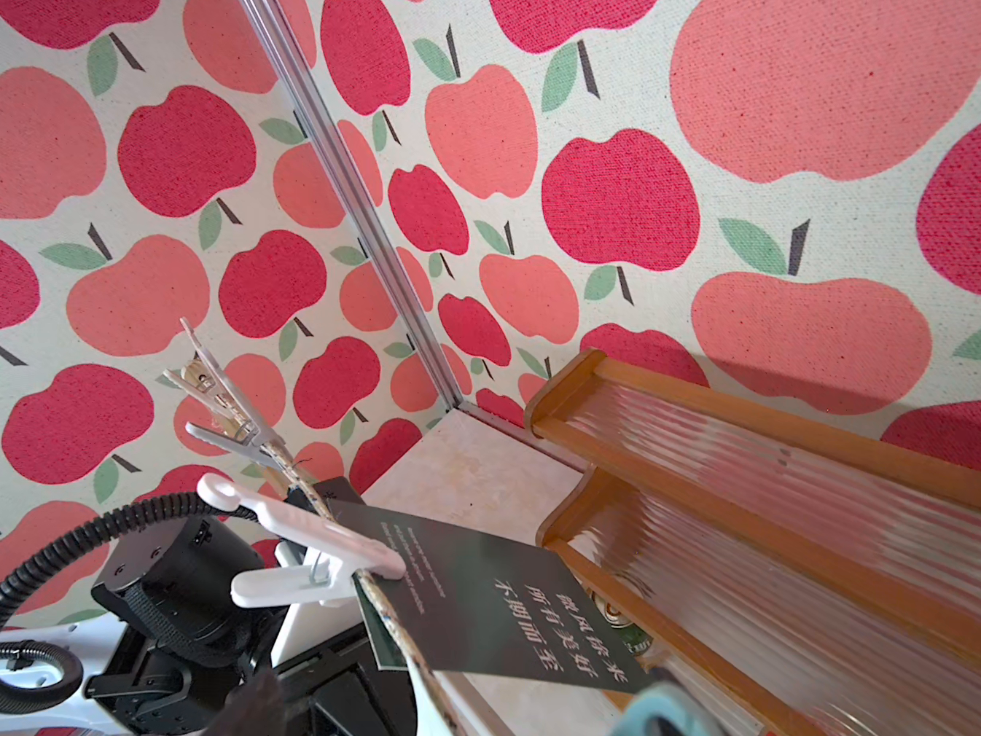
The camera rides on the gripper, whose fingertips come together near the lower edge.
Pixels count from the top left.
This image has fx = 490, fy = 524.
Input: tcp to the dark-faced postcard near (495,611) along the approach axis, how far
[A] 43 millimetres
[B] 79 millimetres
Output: [B]
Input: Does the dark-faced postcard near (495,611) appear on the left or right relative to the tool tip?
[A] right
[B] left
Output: [A]
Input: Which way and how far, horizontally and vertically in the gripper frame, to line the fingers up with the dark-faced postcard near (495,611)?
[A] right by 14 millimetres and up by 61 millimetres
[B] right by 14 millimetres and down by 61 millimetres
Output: [B]
